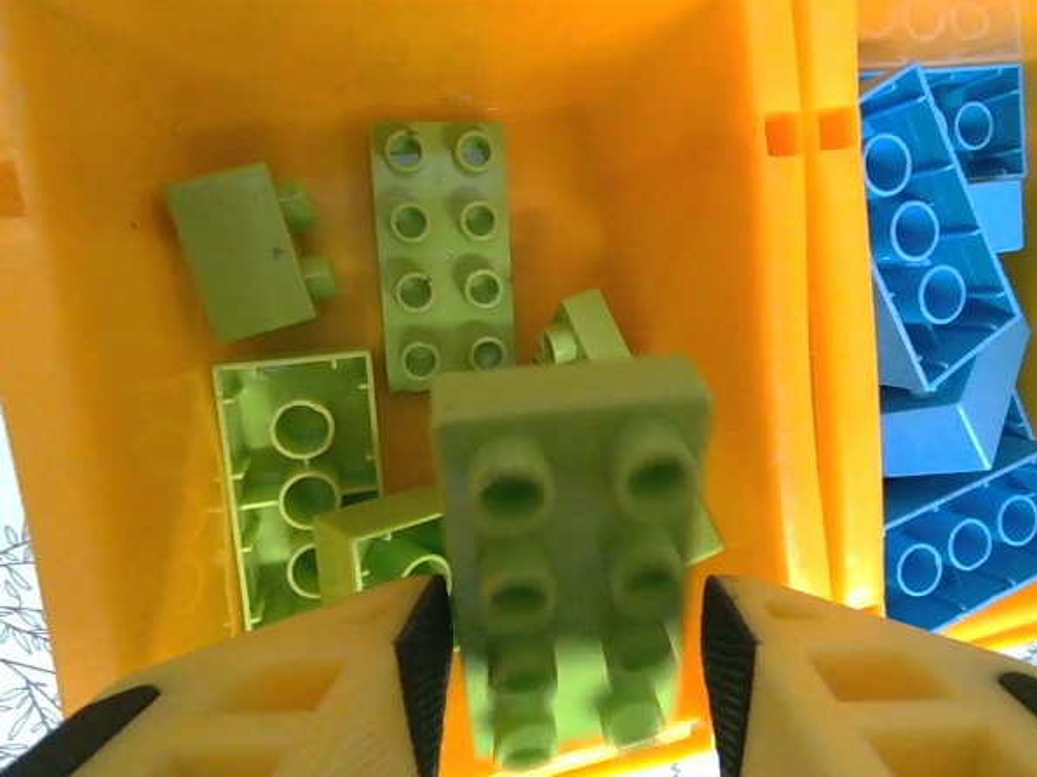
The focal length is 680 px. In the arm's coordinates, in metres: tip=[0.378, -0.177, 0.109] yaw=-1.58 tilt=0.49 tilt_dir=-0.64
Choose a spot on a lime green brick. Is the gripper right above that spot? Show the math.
Lime green brick: at (300, 441)
Where the gripper would land: (576, 608)
Offset right in the image ~ -0.040 m
Offset up in the image ~ 0.015 m
Image right, in the arm's axes = (cos(yaw), sin(yaw)) = (cos(-1.58), sin(-1.58)) = (-0.009, -1.000)
Image up, in the arm's axes = (-sin(yaw), cos(yaw)) = (1.000, -0.009)
Move = offset right * image right + offset up * image up = -0.040 * (-0.009, -1.000) + 0.015 * (1.000, -0.009) = (0.015, 0.040) m
Goal = tip + move = (0.378, -0.177) + (0.015, 0.040) = (0.393, -0.137) m
Distance to move = sqrt(0.015**2 + 0.040**2) = 0.043 m
Lined up (within 0.02 m)? 0.043 >= 0.02, so no
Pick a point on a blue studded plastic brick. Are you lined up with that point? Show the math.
Blue studded plastic brick: at (943, 290)
Where the gripper would land: (576, 608)
Offset right in the image ~ 0.099 m
Offset up in the image ~ 0.045 m
Image right, in the arm's axes = (cos(yaw), sin(yaw)) = (cos(-1.58), sin(-1.58)) = (-0.009, -1.000)
Image up, in the arm's axes = (-sin(yaw), cos(yaw)) = (1.000, -0.009)
Move = offset right * image right + offset up * image up = 0.099 * (-0.009, -1.000) + 0.045 * (1.000, -0.009) = (0.044, -0.099) m
Goal = tip + move = (0.378, -0.177) + (0.044, -0.099) = (0.422, -0.276) m
Distance to move = sqrt(0.044**2 + (-0.099)**2) = 0.108 m
Lined up (within 0.02 m)? 0.108 >= 0.02, so no
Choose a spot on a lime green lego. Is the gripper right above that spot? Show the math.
Lime green lego: at (440, 189)
Where the gripper would land: (576, 608)
Offset right in the image ~ -0.008 m
Offset up in the image ~ 0.071 m
Image right, in the arm's axes = (cos(yaw), sin(yaw)) = (cos(-1.58), sin(-1.58)) = (-0.009, -1.000)
Image up, in the arm's axes = (-sin(yaw), cos(yaw)) = (1.000, -0.009)
Move = offset right * image right + offset up * image up = -0.008 * (-0.009, -1.000) + 0.071 * (1.000, -0.009) = (0.071, 0.007) m
Goal = tip + move = (0.378, -0.177) + (0.071, 0.007) = (0.449, -0.170) m
Distance to move = sqrt(0.071**2 + 0.007**2) = 0.071 m
Lined up (within 0.02 m)? 0.071 >= 0.02, so no
